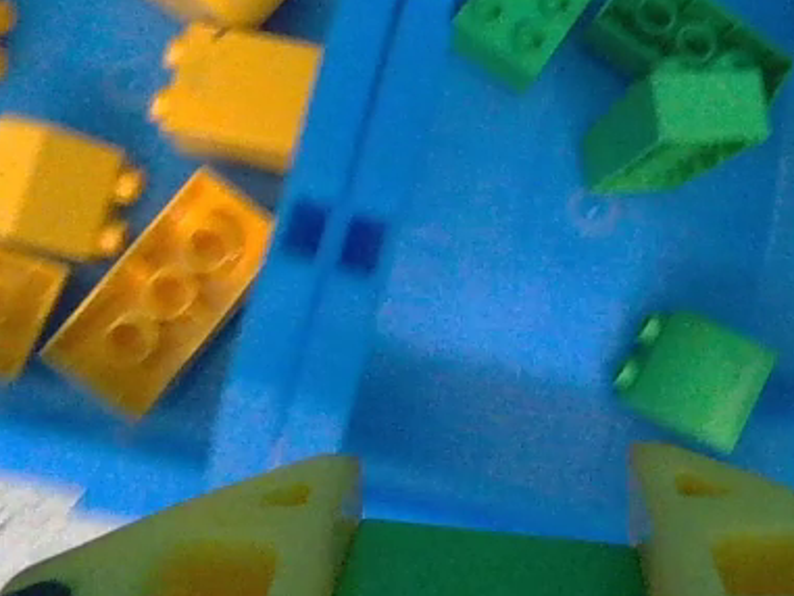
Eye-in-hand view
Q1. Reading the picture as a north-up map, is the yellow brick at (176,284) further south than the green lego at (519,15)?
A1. yes

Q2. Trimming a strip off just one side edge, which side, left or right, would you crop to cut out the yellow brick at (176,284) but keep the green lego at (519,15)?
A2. left

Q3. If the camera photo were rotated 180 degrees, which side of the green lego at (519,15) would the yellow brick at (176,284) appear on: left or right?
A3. right

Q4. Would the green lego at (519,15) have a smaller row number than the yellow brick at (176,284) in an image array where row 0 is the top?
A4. yes

